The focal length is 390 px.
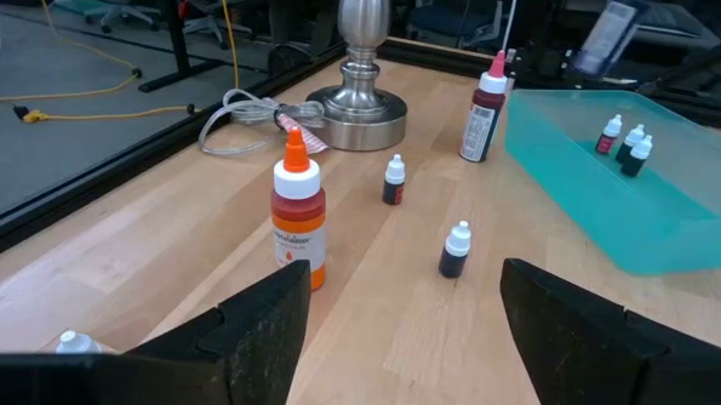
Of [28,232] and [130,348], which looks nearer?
[130,348]

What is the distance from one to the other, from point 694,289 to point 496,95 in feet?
0.809

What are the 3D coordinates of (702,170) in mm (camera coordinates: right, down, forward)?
(392, -37, 432)

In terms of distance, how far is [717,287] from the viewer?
31.3 cm

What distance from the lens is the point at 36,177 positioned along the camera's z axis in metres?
1.890

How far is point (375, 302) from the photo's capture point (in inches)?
11.04

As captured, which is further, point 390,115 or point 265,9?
point 265,9

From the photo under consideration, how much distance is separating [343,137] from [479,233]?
190mm

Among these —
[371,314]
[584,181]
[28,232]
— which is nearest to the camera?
[371,314]

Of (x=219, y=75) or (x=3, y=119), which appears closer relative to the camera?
(x=3, y=119)

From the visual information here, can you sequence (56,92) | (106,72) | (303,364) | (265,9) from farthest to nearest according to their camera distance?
(265,9) > (106,72) > (56,92) > (303,364)

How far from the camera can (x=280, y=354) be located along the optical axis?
0.080 m

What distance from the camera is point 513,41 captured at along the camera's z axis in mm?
927

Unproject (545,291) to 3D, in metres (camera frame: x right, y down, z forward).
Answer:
(0.040, 0.019, 0.082)

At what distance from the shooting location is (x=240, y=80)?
312.7 centimetres

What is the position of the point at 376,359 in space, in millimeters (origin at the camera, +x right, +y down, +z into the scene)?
(10, 99, 244)

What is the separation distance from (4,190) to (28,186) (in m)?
0.087

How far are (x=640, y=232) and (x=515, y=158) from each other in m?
0.183

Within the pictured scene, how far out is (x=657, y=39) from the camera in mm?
816

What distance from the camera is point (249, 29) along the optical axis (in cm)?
366.8

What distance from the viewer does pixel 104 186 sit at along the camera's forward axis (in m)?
0.362

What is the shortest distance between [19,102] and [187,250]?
306.2 centimetres

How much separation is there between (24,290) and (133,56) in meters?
3.763
